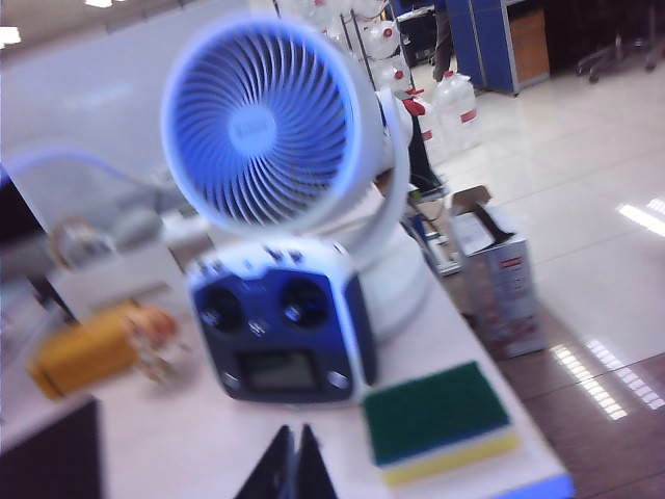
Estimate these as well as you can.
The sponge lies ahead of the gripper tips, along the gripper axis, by 17.4 centimeters.
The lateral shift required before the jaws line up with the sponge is 8.3 centimeters right.
